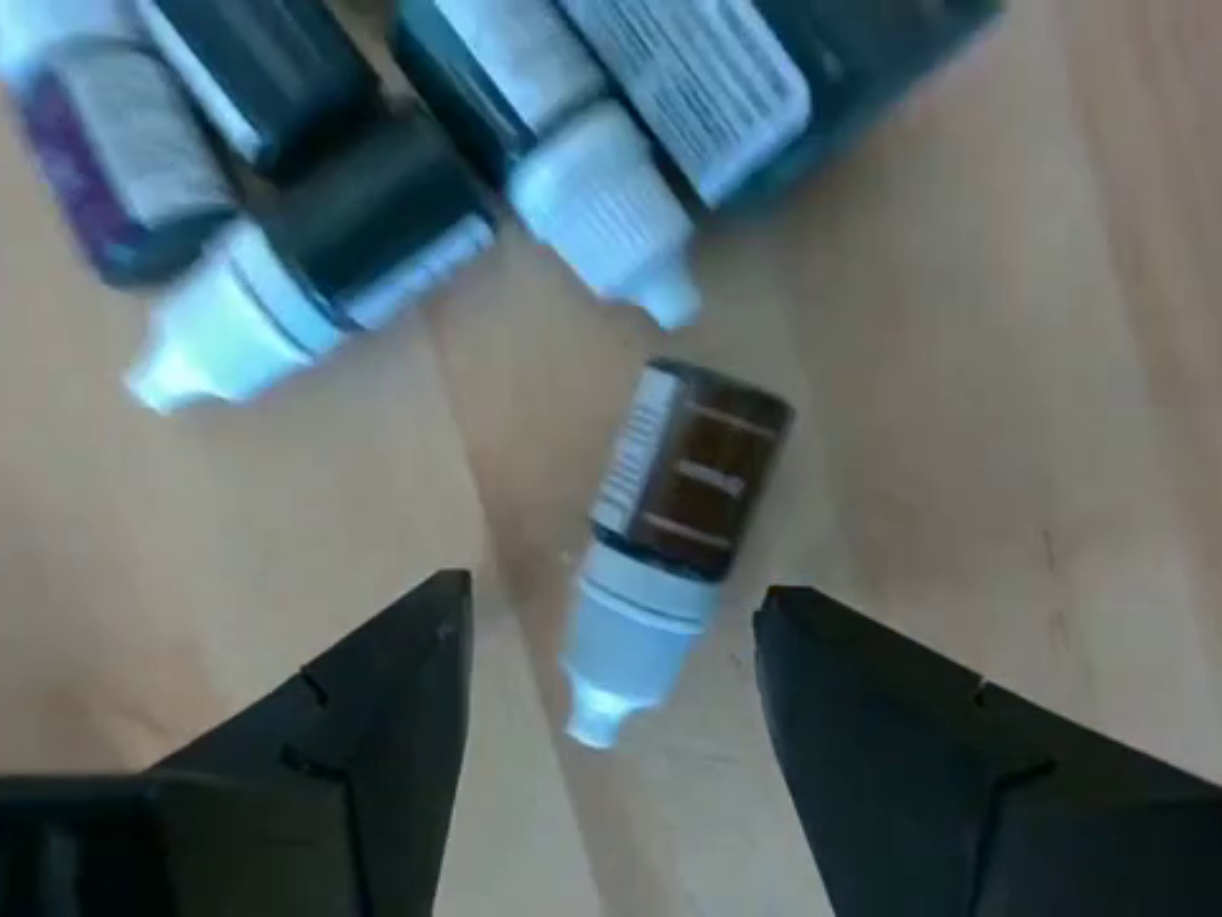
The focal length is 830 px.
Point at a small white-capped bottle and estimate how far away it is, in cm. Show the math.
Location: (505, 75)
Endpoints: (507, 191), (617, 105)
Size in the image = √((617 - 507)² + (191 - 105)²) = 140 px
Physical size ≈ 1.5 cm
Distance = focal length × physical size / size in the image = 830 × 1.5 / 140 = 8.9 cm
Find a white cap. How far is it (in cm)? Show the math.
Location: (591, 194)
Endpoints: (552, 138), (691, 317)
Size in the image = √((691 - 552)² + (317 - 138)²) = 227 px
Physical size ≈ 2.6 cm
Distance = focal length × physical size / size in the image = 830 × 2.6 / 227 = 9.5 cm
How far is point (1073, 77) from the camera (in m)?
0.105
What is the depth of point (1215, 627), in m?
0.112
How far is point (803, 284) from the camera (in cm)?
10.7
